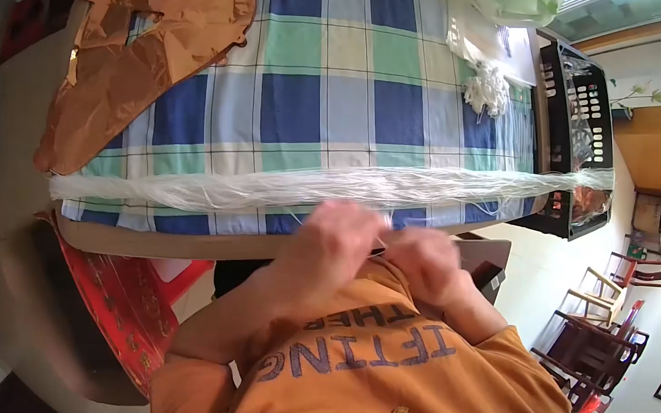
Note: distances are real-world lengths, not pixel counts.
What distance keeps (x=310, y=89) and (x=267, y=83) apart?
0.183ft

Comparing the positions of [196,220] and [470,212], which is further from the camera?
[470,212]

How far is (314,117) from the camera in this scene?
0.338m

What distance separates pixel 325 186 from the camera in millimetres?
339

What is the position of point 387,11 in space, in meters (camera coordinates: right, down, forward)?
(0.082, -0.286, 0.330)

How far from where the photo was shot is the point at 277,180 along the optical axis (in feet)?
1.071

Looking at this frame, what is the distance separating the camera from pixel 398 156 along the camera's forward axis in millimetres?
367

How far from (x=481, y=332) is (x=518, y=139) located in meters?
0.345

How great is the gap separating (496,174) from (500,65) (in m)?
0.205

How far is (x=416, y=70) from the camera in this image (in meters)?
0.353

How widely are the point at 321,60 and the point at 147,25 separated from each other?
25.9 cm

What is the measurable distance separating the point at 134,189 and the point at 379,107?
33.6 centimetres

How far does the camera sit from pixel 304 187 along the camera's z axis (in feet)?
1.095

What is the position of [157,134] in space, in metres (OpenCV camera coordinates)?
(-0.217, -0.083, 0.289)

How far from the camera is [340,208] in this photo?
260 mm

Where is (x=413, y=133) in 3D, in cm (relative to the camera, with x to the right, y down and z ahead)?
(11.6, -10.1, 36.7)

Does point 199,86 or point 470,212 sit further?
point 470,212

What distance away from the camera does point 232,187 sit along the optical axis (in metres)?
0.309

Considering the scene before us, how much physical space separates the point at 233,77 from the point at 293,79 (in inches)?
3.05

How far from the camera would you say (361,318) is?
0.299 meters
